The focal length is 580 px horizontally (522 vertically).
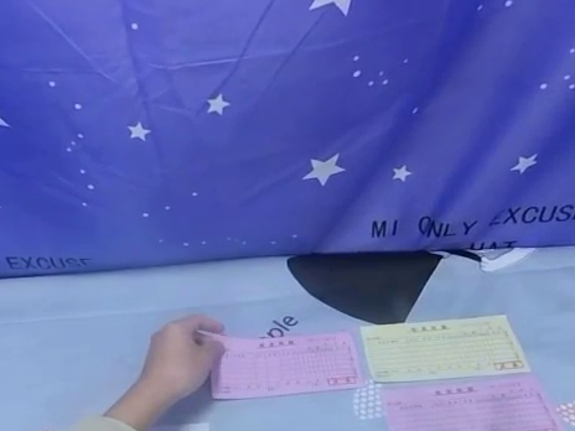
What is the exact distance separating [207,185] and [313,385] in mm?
265

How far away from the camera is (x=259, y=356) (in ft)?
2.082

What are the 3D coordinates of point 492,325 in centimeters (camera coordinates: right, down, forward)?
(23.3, 13.9, 66.6)

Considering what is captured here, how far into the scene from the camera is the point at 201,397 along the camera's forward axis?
1.929 feet

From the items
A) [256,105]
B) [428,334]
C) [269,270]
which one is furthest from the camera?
[269,270]

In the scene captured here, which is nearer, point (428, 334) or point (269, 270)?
point (428, 334)

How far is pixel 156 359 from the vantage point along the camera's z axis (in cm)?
54.3

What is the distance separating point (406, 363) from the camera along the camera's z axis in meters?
0.623

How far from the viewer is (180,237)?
0.689 meters

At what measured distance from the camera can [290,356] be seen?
2.082 feet

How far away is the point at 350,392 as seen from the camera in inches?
23.53

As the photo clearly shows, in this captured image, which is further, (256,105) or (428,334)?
(428,334)

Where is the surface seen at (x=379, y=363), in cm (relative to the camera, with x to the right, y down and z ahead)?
(10.1, 18.0, 62.5)

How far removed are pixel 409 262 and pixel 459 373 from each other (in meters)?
0.180

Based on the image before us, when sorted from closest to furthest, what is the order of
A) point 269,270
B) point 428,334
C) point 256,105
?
point 256,105 → point 428,334 → point 269,270

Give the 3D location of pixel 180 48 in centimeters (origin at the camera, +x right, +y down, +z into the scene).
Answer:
(-9.0, -15.2, 50.7)

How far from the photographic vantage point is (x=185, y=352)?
1.797 ft

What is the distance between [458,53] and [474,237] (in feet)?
0.827

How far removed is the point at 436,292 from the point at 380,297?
6.6 cm

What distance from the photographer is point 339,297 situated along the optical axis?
705 millimetres

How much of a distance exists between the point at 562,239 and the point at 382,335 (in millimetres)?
282

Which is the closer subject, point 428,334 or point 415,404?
point 415,404

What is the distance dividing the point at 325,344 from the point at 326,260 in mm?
136
